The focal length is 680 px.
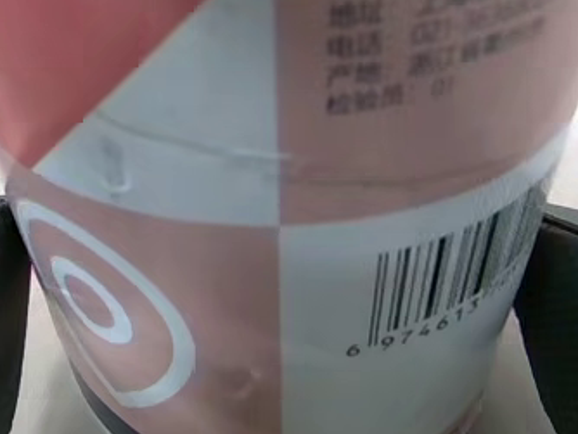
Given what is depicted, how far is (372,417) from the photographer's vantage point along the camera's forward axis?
0.254ft

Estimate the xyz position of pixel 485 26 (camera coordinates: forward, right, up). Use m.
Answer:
(0.053, 0.015, 0.015)

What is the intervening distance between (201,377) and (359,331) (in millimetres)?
17

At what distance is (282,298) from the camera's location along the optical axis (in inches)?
2.46

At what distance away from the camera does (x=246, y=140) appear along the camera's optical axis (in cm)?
5.2

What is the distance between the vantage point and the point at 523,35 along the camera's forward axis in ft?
0.18

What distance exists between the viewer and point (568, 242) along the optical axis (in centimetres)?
8.3

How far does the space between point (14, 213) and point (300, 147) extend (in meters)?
0.04

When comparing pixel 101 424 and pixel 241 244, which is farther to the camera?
pixel 101 424

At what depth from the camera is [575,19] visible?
6.0 centimetres

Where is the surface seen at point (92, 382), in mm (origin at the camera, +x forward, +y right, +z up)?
(85, -25, -21)

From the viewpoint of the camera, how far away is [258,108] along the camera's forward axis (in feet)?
0.17

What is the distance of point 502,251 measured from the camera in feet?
0.23

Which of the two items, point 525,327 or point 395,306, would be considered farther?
point 525,327

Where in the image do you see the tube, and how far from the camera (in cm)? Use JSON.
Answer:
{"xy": [281, 82], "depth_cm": 4.9}

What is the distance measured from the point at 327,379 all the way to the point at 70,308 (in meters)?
0.03

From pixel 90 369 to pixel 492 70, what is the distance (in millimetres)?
57
